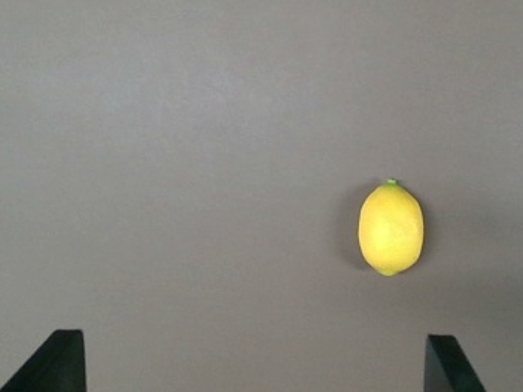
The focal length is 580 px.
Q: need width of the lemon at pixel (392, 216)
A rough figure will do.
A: 2 inches
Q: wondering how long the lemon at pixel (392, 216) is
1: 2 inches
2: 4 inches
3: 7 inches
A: 2
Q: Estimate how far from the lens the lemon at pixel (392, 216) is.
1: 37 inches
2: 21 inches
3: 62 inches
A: 2
